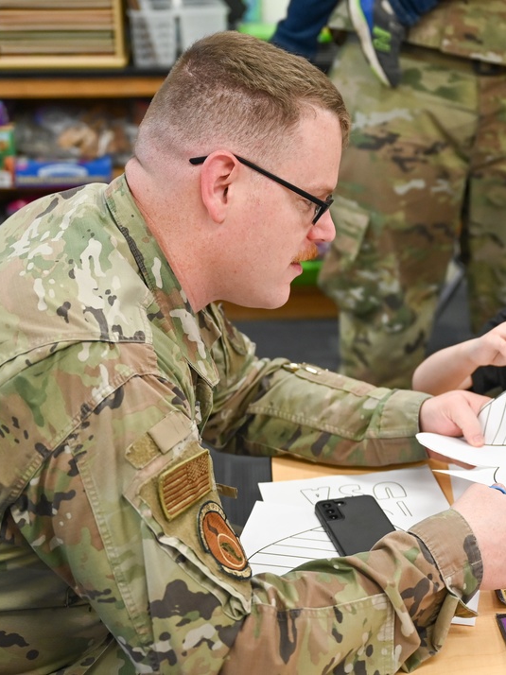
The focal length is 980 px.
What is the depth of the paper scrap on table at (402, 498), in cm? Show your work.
Edges: (242, 531), (448, 508)
Physical size across the line of sight ≈ 27.9 cm
Apparent size = √((448 - 242)² + (531 - 508)²) = 207 px
Depth = focal length × physical size / apparent size = 980 × 27.9 / 207 = 132.1 cm
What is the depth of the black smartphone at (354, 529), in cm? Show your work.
Edges: (335, 498), (368, 550)
Physical size across the line of sight ≈ 8.1 cm
Apparent size = √((368 - 335)² + (550 - 498)²) = 62 px
Depth = focal length × physical size / apparent size = 980 × 8.1 / 62 = 128.0 cm
